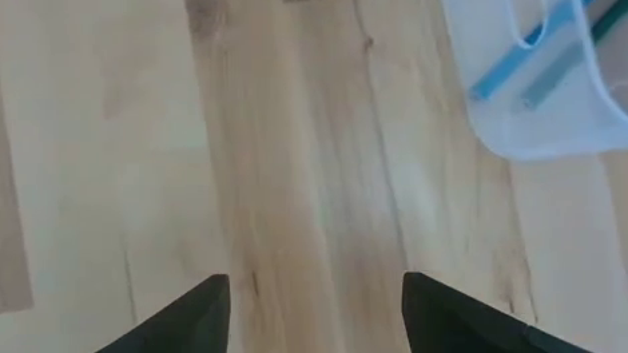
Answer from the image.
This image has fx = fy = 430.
How far do the fingertips need to slide left or right to match up with the dark pencil located at <600, 31>?
[1] left 14 centimetres
[2] right 14 centimetres
Answer:
[2] right 14 centimetres
Along the approach direction, how far is the blue pencil located at <548, 31> past the fingertips?
[1] 7 centimetres
[2] 12 centimetres
Answer:
[2] 12 centimetres
What is the vertical displacement of the blue pencil located at <548, 31> from the gripper axis in the tool frame?
[1] down 7 centimetres
[2] up 7 centimetres
Answer:
[2] up 7 centimetres
Tell me whether the blue pencil located at <548, 31> sits left of the fingers.
[1] Yes
[2] No
Answer:
[2] No
